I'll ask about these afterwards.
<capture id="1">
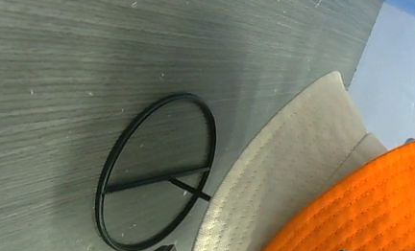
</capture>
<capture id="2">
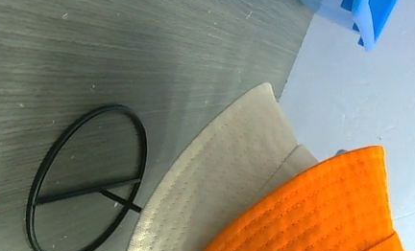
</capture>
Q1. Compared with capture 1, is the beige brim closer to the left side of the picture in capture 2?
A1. yes

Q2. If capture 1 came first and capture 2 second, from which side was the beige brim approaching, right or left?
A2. right

